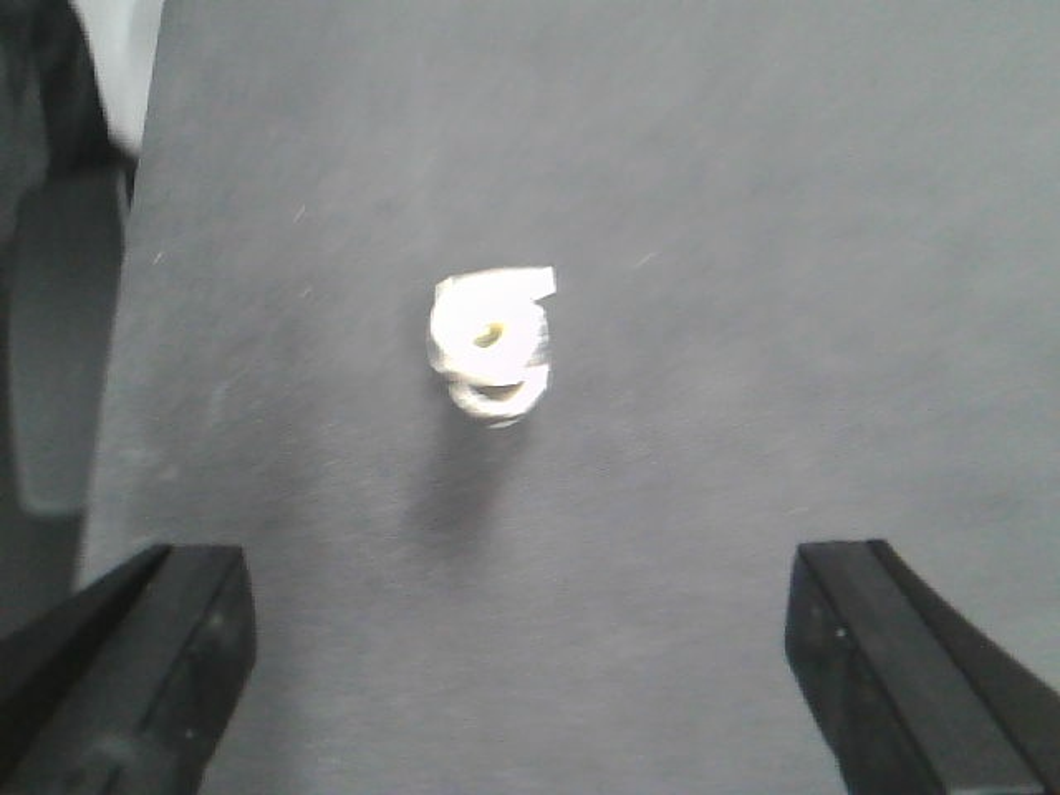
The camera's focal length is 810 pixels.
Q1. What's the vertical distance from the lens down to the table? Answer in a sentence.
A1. It's 0.357 m up.

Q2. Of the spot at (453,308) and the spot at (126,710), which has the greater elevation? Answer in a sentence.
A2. It's the spot at (126,710).

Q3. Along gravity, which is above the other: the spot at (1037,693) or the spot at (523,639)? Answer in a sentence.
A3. It's the spot at (1037,693).

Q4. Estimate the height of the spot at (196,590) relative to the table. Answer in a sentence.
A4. It's 0.257 m up.

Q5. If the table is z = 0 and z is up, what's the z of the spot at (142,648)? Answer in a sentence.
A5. It's 0.266 m up.

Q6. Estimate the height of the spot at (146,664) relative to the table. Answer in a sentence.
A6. It's 0.268 m up.

